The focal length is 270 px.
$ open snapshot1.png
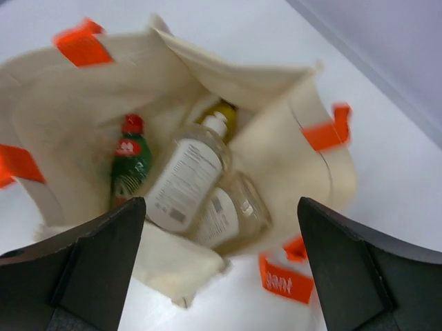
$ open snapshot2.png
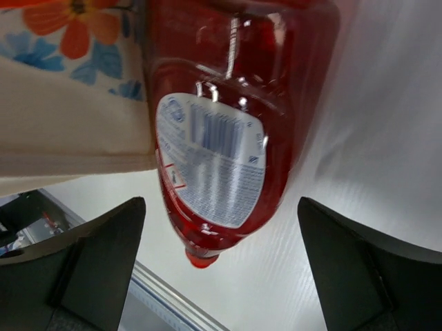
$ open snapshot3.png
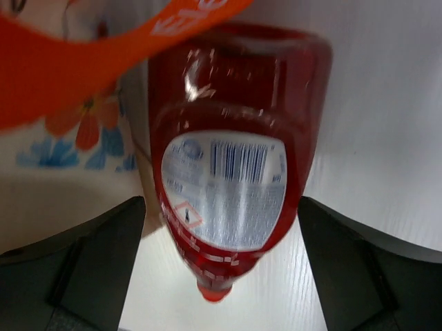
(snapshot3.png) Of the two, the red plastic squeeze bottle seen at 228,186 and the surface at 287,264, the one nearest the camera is the red plastic squeeze bottle seen at 228,186.
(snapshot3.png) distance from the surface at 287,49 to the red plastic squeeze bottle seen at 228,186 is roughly 7 centimeters
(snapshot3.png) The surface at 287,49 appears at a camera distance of 11 centimeters.
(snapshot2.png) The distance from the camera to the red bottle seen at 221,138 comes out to 12 centimeters.
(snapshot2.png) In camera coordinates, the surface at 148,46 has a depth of 14 centimeters.
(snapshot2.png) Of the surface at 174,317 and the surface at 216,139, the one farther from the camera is the surface at 174,317.
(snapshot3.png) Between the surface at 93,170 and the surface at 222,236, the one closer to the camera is the surface at 93,170.
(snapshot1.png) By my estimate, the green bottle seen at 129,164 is 36 centimeters from the camera.
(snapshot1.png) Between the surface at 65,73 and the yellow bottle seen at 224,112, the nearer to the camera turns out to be the surface at 65,73.
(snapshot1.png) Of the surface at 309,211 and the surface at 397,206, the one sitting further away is the surface at 397,206.
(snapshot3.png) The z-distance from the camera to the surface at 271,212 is 15 centimeters.
